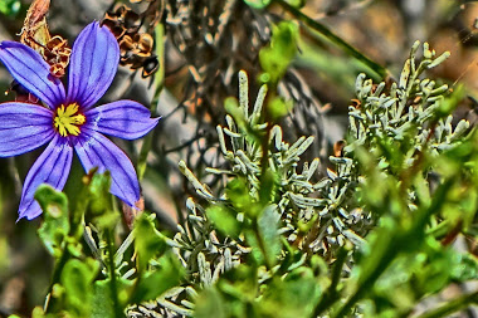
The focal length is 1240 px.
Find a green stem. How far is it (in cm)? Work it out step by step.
Position in the image: (155, 98)
Edges: (141, 179), (161, 23)
Size in pixels = √((161 − 141)² + (179 − 23)²) = 157 px
Real size ≈ 2.7 cm
Depth = focal length × real size ÷ size in pixels = 1240 × 2.7 ÷ 157 = 21.3 cm
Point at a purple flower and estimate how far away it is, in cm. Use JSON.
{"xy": [66, 120], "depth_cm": 18.9}
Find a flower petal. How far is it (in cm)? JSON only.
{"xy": [11, 130], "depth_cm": 18.1}
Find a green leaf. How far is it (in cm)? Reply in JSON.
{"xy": [53, 219], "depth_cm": 15.6}
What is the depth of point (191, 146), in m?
0.225
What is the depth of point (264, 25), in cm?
22.6
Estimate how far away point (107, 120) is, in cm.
18.7
